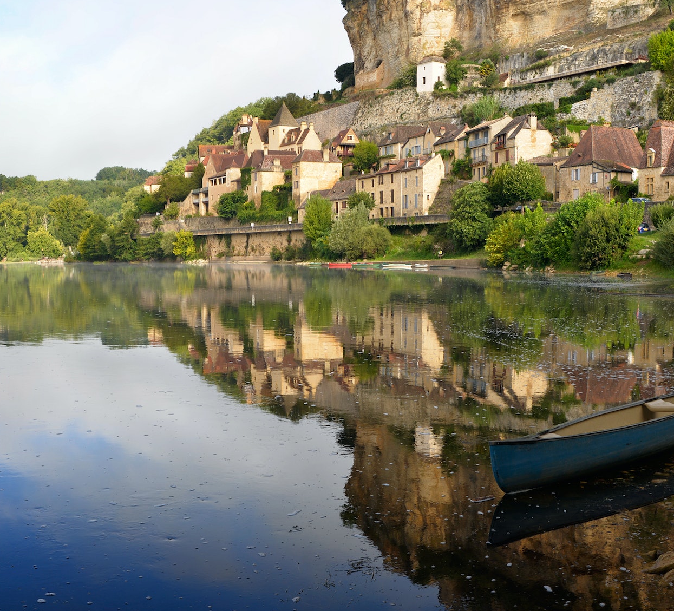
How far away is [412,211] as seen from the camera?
78.2m

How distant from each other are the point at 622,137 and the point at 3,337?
51446 millimetres

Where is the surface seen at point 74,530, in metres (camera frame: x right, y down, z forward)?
(-3.28, 2.80, 10.09)

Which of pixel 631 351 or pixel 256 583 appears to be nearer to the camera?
pixel 256 583

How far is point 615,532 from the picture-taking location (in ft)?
32.2

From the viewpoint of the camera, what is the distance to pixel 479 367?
20.3 m

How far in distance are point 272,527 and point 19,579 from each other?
117 inches

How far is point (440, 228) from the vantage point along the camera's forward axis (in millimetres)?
71506

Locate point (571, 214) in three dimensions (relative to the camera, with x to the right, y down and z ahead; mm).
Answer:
(15409, -6045, 51454)

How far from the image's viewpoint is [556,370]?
19449 millimetres

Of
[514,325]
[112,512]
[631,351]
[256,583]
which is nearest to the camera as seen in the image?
[256,583]

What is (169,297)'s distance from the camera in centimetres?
4511

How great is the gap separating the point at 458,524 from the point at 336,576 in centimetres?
202

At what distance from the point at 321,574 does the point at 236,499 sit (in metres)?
2.60

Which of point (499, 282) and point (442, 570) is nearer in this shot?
point (442, 570)

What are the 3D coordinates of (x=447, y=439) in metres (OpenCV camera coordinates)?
(1.89, 2.26, 13.68)

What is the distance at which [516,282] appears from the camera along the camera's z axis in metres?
47.5

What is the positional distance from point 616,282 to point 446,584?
38.7 meters

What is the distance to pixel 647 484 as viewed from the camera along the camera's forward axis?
1142cm

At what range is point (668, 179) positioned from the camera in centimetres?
5644

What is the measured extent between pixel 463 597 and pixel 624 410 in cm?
551

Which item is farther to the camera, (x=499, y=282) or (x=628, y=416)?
(x=499, y=282)

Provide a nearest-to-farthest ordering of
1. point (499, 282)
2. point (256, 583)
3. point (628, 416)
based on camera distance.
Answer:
1. point (256, 583)
2. point (628, 416)
3. point (499, 282)
